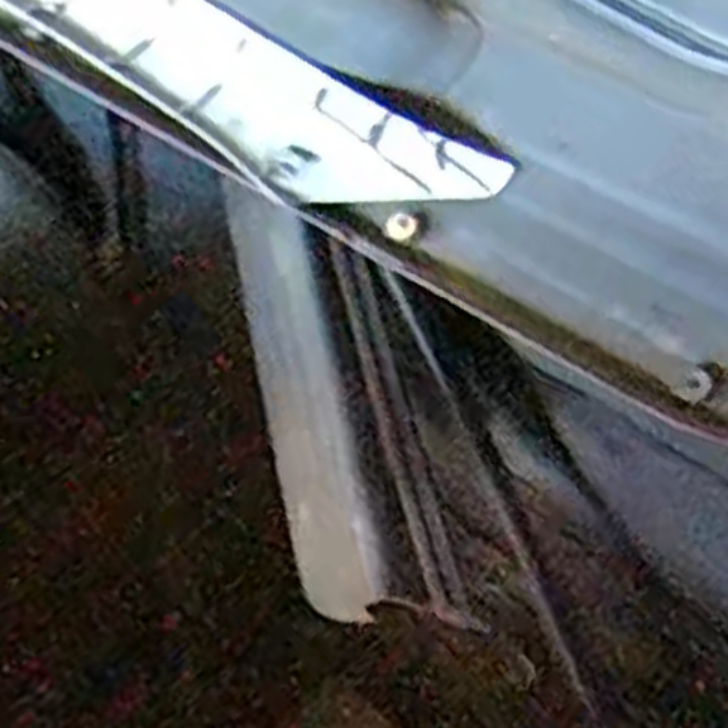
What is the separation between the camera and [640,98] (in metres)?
0.85

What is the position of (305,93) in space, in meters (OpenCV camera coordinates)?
(-0.042, -0.200, 0.858)

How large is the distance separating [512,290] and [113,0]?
432 mm

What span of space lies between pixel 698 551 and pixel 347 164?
1.255 feet

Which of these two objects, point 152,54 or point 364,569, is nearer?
point 364,569

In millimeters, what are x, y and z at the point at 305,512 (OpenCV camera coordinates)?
(-38, 104, 853)

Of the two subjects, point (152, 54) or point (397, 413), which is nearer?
point (397, 413)

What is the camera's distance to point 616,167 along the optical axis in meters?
0.82

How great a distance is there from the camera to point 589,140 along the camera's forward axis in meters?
0.83

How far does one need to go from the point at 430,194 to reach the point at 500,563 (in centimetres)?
27.0

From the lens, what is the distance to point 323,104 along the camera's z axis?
0.85 metres

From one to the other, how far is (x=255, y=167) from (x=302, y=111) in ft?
0.17

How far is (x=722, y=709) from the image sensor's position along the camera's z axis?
2.660 feet

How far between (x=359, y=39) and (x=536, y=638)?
47.3 centimetres

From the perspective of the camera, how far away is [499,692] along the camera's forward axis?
0.83 metres

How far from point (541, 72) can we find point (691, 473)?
327 millimetres

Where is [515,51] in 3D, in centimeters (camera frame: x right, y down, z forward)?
(11.9, -24.6, 89.0)

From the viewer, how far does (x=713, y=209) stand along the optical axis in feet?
2.59

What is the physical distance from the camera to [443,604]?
0.80 meters

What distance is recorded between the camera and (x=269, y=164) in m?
0.86
